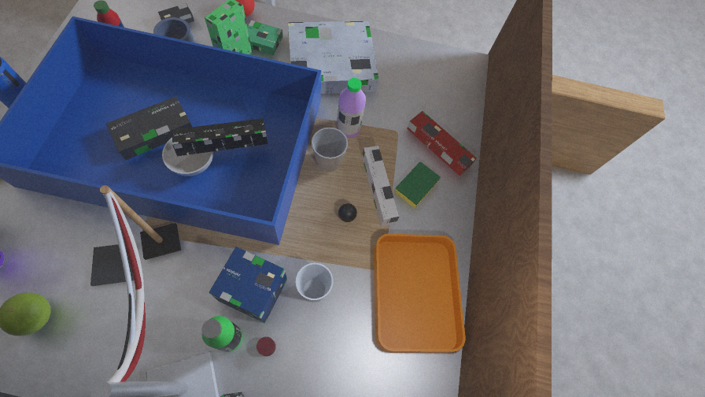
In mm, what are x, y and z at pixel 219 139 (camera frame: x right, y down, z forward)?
(-291, -130, 887)

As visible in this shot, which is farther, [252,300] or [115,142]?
[115,142]

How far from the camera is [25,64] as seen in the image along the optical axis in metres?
2.040

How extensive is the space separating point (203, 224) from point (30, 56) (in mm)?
1936

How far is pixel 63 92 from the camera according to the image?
0.972 m

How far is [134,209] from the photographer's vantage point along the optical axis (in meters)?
0.874

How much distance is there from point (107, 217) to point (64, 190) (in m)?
0.096

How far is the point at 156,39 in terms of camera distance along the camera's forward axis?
964mm

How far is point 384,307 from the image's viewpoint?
85.9cm

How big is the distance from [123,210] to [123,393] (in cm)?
31.7

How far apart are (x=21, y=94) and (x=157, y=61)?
299mm

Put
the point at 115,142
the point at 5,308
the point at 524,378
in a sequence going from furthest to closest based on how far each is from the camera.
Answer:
the point at 115,142
the point at 5,308
the point at 524,378

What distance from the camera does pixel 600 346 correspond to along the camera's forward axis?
67.47 inches

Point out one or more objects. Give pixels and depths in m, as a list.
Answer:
- cup (329, 148): 0.992 m
- box (147, 128): 0.941 m

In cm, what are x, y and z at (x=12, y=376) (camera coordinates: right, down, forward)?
(-62.9, 32.8, 75.2)

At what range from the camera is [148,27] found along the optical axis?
3.666 feet

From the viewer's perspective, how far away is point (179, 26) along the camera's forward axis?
1094 millimetres
